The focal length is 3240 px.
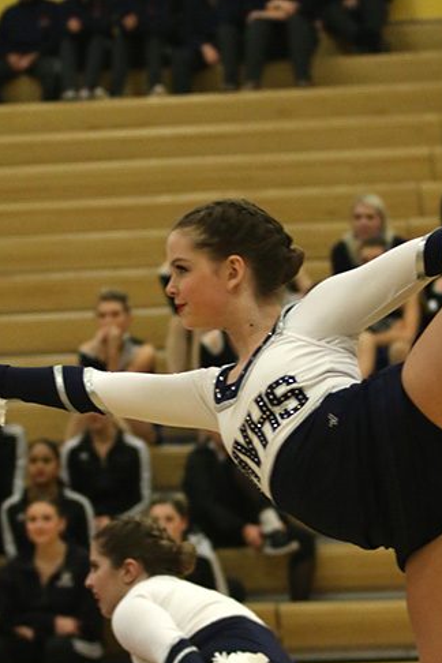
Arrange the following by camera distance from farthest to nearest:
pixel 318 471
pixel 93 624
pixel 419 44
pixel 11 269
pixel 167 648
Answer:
pixel 419 44, pixel 11 269, pixel 93 624, pixel 167 648, pixel 318 471

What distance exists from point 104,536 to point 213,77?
14405mm

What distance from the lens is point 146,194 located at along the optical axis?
69.3 ft

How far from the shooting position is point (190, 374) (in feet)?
21.0

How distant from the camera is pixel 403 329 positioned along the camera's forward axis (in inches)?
662

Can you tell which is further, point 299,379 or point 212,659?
point 212,659

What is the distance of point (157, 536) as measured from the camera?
30.0ft

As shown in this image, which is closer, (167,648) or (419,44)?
(167,648)

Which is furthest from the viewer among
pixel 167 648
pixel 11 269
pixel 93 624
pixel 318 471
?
pixel 11 269

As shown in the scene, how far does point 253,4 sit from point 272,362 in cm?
1690

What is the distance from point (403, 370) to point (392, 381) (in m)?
0.05

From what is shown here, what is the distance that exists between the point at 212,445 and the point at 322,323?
395 inches

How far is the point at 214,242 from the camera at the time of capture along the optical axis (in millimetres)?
6365

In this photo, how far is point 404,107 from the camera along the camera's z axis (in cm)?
2176

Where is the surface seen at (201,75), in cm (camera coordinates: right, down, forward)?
(-14, -184, 2342)

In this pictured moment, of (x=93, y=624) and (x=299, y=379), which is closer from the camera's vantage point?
(x=299, y=379)

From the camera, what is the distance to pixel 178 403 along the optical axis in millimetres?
6412

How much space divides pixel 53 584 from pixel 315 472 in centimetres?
942

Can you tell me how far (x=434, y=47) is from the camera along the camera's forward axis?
960 inches

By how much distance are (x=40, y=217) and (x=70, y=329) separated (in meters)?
1.97

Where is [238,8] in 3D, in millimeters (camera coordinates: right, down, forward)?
(121, -2278, 22935)

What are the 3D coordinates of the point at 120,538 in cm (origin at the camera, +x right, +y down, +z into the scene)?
(-28, 58, 913)

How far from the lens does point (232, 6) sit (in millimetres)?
22935
